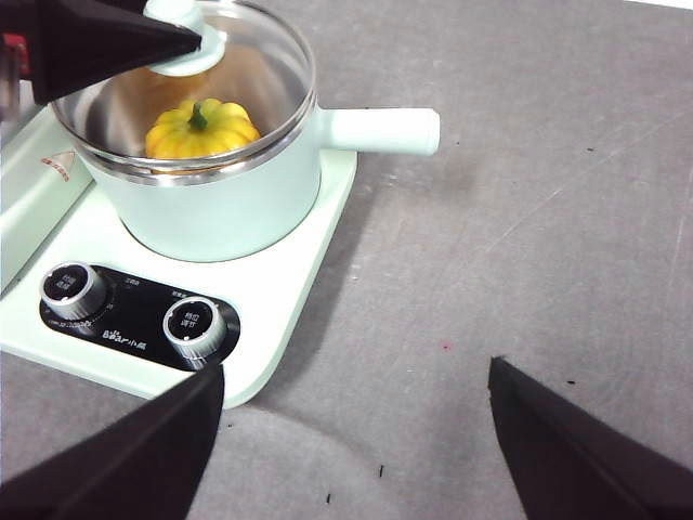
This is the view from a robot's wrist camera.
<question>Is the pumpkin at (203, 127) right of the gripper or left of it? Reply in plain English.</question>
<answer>Left, that's it.</answer>
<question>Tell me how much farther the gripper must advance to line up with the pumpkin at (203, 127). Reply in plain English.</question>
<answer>About 24.3 centimeters along the axis.</answer>
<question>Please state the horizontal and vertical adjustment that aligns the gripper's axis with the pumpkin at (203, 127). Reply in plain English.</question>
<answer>Move the gripper 10.5 centimeters to the left and 3.4 centimeters up.</answer>
